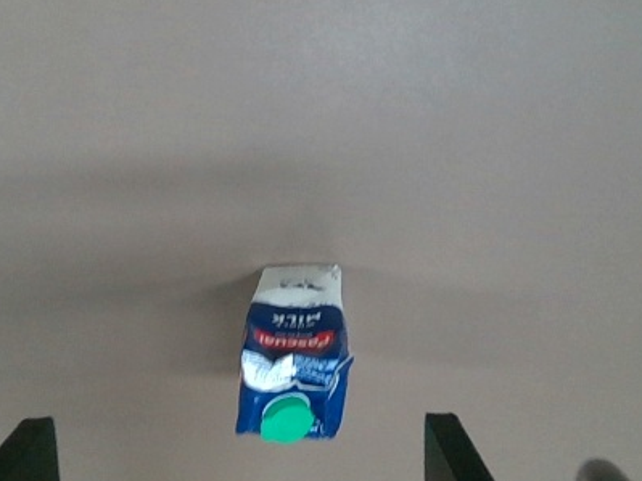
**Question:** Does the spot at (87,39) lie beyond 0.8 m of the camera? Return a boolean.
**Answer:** False

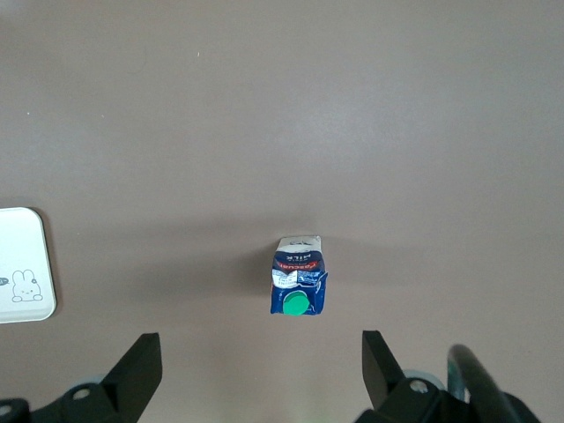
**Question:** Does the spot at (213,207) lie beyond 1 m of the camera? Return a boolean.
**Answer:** False

